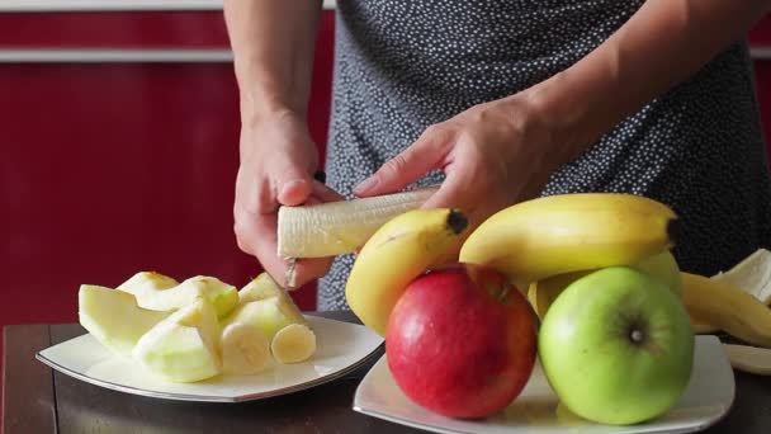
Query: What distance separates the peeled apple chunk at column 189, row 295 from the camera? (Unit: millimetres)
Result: Estimated at 1151 mm.
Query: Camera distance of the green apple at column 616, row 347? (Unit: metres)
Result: Roughly 0.974 m from the viewpoint.
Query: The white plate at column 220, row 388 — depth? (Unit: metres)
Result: 1.089 m or so.
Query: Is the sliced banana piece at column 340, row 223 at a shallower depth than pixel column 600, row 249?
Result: no
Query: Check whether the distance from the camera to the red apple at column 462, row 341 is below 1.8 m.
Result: yes
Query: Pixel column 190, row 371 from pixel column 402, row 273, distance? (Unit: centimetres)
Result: It's about 14.0 cm.
